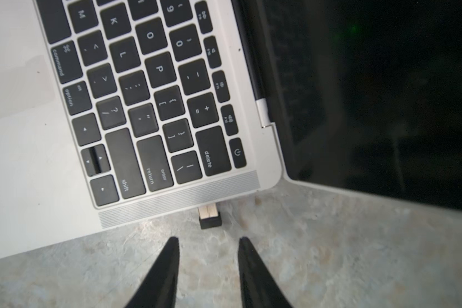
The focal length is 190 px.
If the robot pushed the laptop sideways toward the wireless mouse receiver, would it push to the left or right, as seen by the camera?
right

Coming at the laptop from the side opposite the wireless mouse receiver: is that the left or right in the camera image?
left

